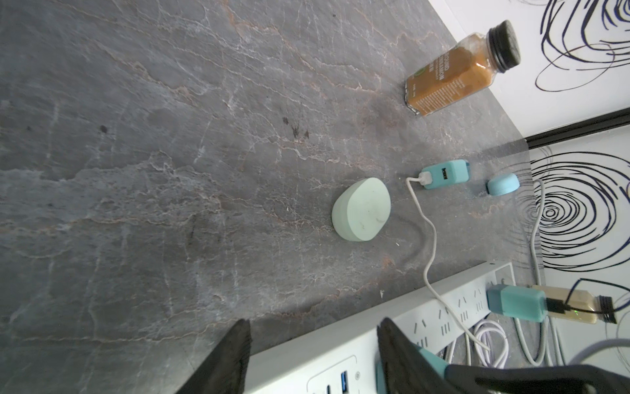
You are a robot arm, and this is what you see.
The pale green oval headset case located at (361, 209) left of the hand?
No.
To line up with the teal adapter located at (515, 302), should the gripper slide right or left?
Right.
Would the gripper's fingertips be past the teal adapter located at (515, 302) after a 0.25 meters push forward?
Yes.
